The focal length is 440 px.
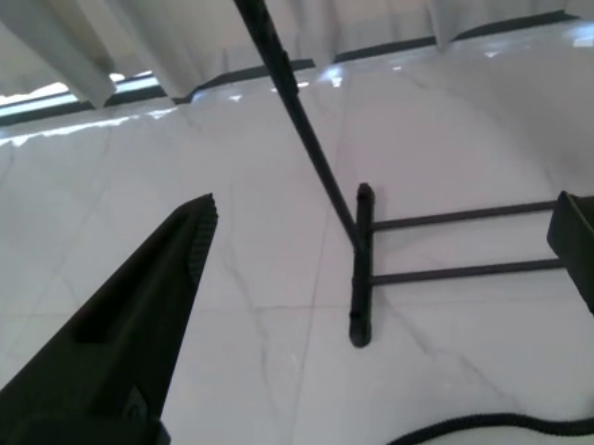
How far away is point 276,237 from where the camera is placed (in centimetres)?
109.6

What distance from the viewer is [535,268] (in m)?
0.798

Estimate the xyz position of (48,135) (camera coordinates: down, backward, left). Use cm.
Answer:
(-34.2, -183.3, 96.8)

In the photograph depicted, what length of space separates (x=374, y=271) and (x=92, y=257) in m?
0.819

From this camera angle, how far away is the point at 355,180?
43.95 inches

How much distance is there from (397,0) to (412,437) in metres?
1.185

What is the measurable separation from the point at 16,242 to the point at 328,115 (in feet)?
3.444

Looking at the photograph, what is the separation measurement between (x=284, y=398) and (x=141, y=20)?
121.1cm

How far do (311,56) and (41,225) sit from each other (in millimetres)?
1020

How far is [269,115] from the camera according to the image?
4.656ft

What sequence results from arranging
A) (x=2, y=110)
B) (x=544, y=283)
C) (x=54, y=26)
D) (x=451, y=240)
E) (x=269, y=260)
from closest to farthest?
(x=544, y=283), (x=451, y=240), (x=269, y=260), (x=54, y=26), (x=2, y=110)

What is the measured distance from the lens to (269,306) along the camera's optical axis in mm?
978

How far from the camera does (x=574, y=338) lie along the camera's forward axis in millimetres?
701

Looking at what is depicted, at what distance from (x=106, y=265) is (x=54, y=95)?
0.981 m

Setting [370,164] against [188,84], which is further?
[188,84]

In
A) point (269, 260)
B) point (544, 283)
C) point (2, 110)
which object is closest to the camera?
point (544, 283)

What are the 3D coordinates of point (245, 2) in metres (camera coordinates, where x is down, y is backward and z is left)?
(-0.270, -0.541, 0.061)

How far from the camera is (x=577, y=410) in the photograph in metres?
0.641

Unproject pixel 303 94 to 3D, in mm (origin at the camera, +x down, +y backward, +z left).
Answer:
(-415, -1415, -27)

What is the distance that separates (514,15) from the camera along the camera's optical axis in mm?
1221

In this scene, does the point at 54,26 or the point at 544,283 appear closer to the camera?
the point at 544,283

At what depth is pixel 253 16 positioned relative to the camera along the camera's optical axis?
554 millimetres

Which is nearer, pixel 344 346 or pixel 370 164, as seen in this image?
pixel 344 346
